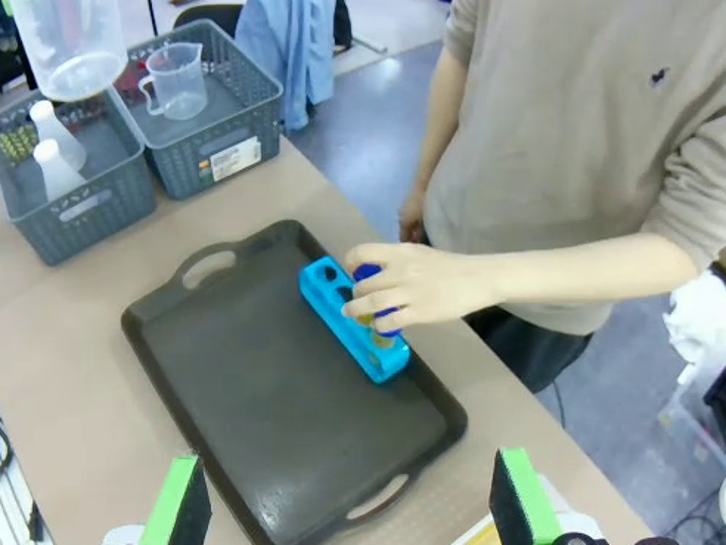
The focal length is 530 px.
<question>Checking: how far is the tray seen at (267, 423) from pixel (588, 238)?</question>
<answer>44.4cm</answer>
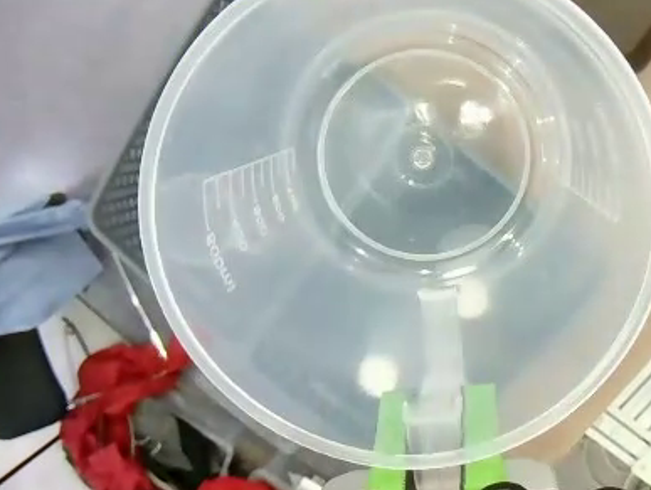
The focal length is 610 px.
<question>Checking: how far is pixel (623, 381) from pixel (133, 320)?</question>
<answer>157.7cm</answer>
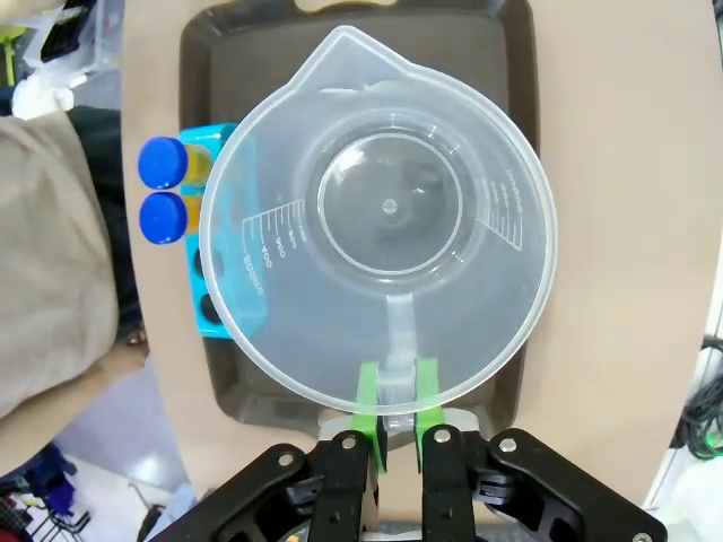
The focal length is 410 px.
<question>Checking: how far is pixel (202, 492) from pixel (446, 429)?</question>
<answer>50.6cm</answer>
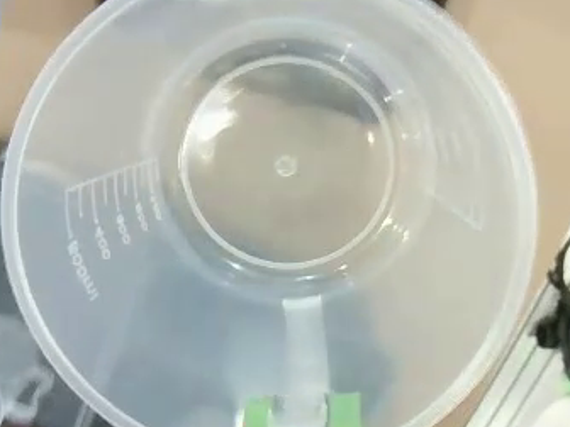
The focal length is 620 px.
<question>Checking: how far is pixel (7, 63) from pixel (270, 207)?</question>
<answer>46.9cm</answer>
